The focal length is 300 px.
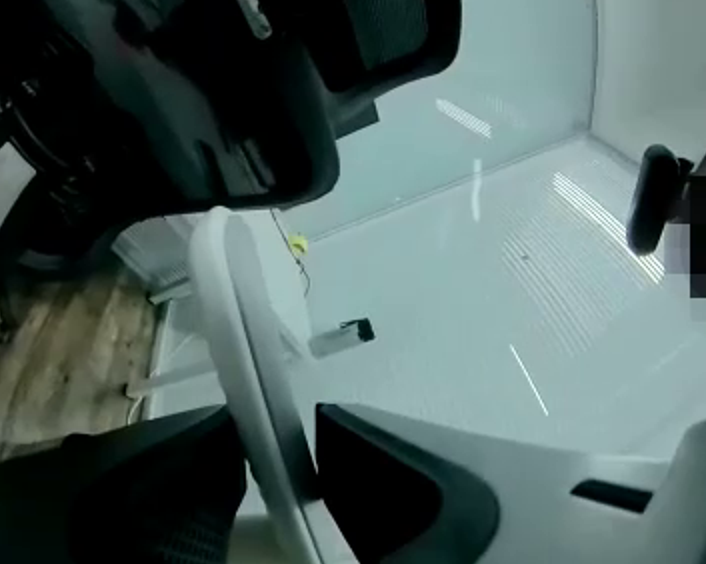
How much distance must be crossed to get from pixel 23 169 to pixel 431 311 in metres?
1.096

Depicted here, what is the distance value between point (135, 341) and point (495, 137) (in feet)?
5.911

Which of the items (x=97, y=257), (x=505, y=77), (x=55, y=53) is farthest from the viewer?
(x=505, y=77)

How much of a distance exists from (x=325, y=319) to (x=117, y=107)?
93.6cm

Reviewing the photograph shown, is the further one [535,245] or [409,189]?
[409,189]

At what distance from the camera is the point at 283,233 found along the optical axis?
113.4cm

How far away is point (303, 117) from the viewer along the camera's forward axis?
0.913ft

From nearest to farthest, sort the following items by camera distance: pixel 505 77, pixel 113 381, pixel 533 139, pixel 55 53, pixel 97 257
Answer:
pixel 55 53 → pixel 97 257 → pixel 113 381 → pixel 505 77 → pixel 533 139

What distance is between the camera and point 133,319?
1086mm

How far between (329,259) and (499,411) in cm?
84.4

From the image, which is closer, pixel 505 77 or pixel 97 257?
pixel 97 257

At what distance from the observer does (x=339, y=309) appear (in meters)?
1.130

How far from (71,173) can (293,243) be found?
2.901ft

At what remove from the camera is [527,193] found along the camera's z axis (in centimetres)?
125.8

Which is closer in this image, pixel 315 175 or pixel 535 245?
pixel 315 175

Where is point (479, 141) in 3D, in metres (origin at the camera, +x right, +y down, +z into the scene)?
(0.567, -0.597, 1.230)

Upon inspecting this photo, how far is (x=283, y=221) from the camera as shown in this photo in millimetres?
1213

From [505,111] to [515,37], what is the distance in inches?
12.04

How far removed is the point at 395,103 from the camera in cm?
100.8

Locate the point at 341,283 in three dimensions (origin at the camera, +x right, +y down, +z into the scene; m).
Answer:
(-0.047, 0.004, 1.203)

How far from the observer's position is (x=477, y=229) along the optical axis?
121.0 cm

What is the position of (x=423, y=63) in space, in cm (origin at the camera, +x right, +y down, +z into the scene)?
(8.2, -22.3, 27.1)

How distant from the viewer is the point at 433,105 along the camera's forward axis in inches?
41.40
